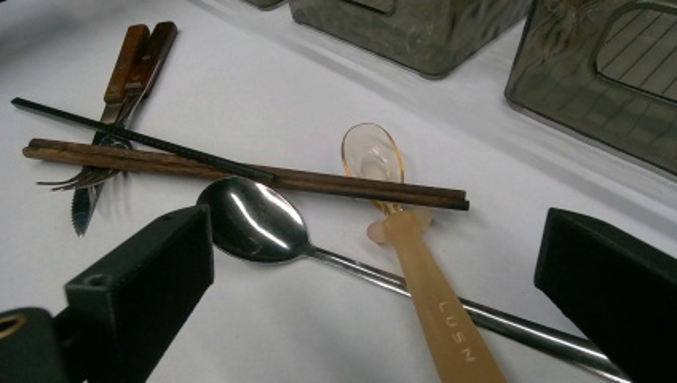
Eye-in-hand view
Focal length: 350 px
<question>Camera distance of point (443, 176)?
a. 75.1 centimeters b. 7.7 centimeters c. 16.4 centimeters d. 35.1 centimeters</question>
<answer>c</answer>
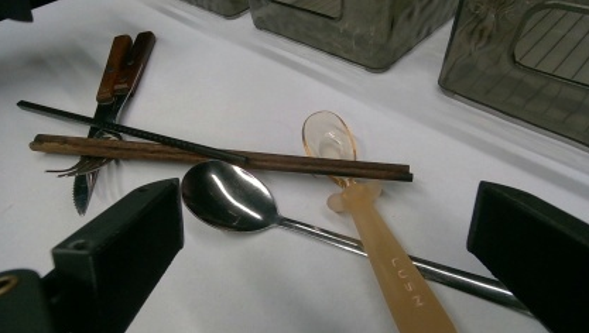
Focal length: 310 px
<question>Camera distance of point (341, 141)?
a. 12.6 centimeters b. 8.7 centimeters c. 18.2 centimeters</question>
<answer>c</answer>
